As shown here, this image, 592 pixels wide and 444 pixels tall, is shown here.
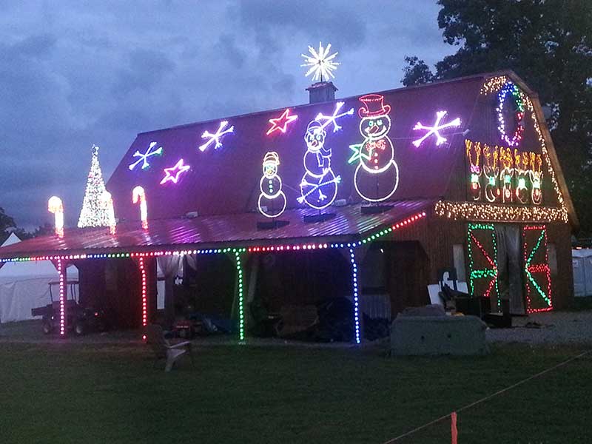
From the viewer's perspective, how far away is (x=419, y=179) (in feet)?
64.3

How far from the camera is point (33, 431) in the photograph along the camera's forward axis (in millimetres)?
8742

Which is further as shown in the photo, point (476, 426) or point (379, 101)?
point (379, 101)

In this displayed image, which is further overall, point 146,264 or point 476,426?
point 146,264

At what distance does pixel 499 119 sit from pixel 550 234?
14.8 feet

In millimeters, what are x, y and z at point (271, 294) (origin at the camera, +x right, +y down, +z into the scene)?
(-665, 1936, 20859)

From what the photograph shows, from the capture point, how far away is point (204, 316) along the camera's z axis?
2070cm

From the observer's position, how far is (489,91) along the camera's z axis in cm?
2131

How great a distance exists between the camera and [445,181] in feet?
62.8

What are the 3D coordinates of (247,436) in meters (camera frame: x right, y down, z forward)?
(-0.51, 2.23, 8.11)

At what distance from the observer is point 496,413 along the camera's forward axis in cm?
870

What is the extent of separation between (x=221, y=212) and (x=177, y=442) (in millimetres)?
15069

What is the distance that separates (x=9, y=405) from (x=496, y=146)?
15.5 meters

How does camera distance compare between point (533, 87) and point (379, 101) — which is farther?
point (533, 87)

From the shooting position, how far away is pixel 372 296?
62.3ft

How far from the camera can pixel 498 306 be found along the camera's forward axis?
69.7 feet

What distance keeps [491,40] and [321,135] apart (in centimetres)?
1824

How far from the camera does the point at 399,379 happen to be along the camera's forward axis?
37.4 feet

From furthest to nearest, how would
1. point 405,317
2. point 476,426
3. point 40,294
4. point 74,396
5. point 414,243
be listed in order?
point 40,294, point 414,243, point 405,317, point 74,396, point 476,426

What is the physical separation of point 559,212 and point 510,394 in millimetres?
16063

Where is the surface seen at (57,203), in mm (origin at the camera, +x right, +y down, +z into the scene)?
(-7112, -540, 23172)

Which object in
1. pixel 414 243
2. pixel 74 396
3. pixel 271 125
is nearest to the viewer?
pixel 74 396

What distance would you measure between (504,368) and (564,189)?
1438cm
